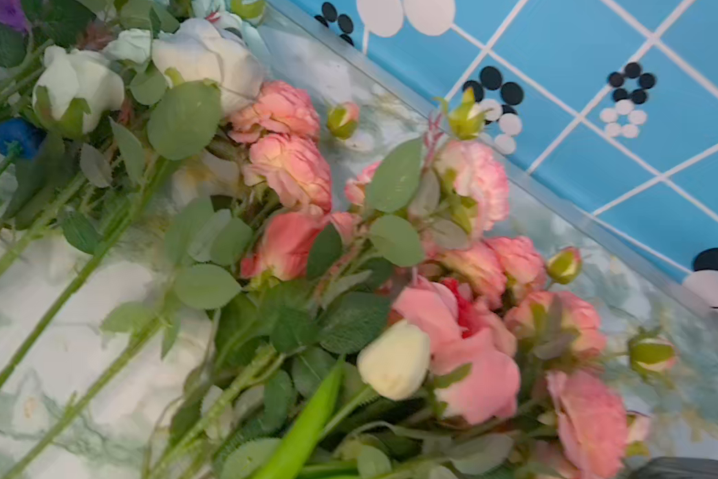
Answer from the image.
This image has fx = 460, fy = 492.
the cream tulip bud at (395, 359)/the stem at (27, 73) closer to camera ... cream tulip bud
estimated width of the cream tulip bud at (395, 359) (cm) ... 4.4
